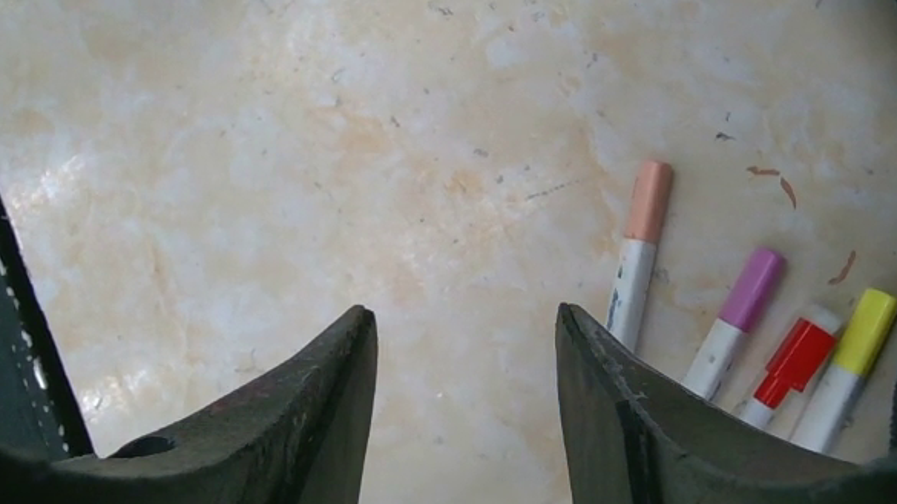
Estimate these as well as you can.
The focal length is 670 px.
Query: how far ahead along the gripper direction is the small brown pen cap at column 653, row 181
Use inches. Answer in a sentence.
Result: The remaining forward travel before the fingers are even with the small brown pen cap at column 653, row 181 is 4 in.
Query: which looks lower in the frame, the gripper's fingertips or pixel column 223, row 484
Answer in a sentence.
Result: Pixel column 223, row 484 is lower in the frame.
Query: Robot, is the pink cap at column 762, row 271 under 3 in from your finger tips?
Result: No
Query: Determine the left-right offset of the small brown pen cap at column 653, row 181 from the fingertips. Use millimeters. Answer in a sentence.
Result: The left/right gap between the gripper fingers and the small brown pen cap at column 653, row 181 measures 67 mm to the right.
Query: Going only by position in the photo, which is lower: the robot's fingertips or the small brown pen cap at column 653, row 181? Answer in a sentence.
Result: The robot's fingertips are lower in the photo.
